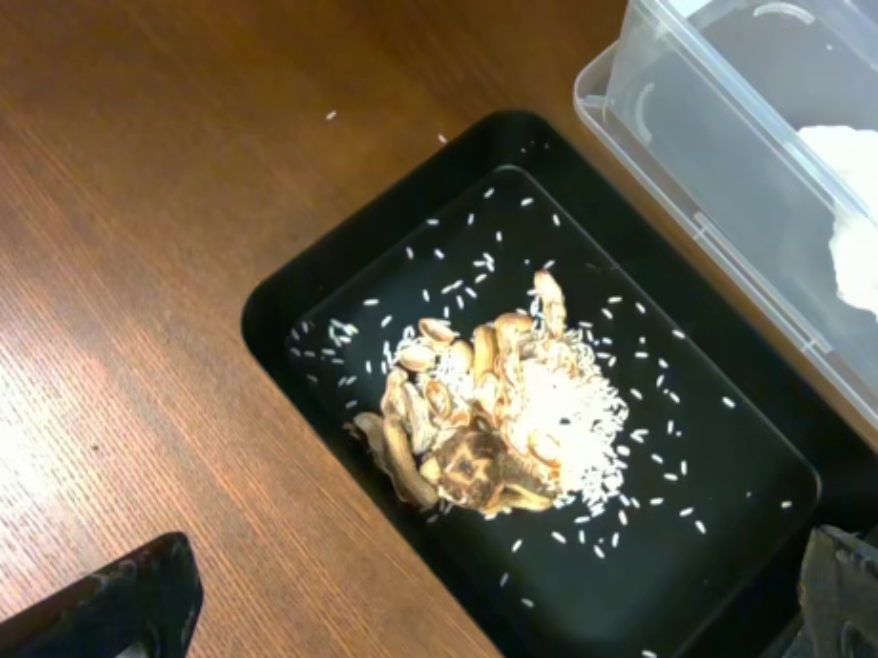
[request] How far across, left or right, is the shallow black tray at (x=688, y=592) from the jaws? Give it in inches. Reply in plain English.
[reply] The lateral shift required before the jaws line up with the shallow black tray at (x=688, y=592) is 4 inches to the right.
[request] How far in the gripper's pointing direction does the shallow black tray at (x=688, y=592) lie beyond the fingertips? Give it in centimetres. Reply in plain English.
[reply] Moving straight along its axis, the tool tip reaches the level of the shallow black tray at (x=688, y=592) after 15 centimetres.
